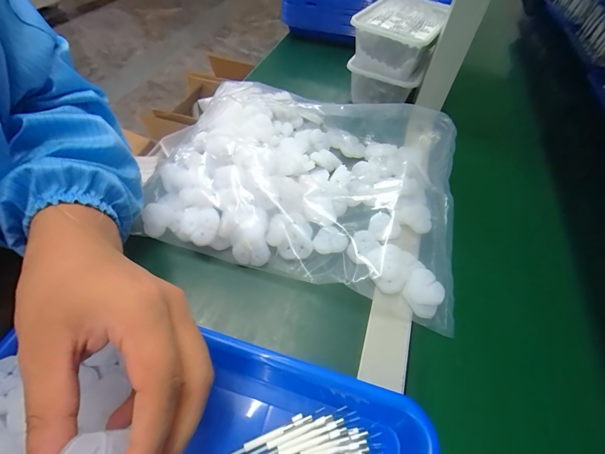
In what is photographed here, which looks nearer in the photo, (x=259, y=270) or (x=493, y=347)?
(x=259, y=270)

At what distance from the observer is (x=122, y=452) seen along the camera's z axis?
0.15 metres

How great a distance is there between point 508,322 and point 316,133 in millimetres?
591

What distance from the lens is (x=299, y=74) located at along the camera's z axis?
2.065ft

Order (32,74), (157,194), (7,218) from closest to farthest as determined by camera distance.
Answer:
(7,218), (32,74), (157,194)

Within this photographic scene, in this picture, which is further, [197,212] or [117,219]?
[197,212]

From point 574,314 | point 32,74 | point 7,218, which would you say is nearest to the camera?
point 7,218

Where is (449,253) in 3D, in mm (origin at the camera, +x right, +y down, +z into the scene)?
(159, 29, 329)

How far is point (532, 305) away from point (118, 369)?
2.385 feet

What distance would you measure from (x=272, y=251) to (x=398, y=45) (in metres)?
0.34

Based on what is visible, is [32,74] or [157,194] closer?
[32,74]

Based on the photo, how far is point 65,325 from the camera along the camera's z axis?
6.09 inches

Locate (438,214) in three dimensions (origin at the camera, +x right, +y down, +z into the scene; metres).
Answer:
(0.158, -0.015, 0.352)

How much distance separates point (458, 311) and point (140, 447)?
0.74 m

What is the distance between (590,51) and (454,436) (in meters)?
0.96

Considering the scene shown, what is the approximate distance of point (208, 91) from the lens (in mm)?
939

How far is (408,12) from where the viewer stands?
45.7 cm

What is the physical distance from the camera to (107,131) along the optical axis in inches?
10.51

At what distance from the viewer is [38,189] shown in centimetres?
21.3

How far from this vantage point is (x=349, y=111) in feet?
1.33

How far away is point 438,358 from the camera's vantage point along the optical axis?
743mm

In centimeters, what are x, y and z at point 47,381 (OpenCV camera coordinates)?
(-12.3, 7.4, 14.6)

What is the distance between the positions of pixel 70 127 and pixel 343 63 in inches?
16.17
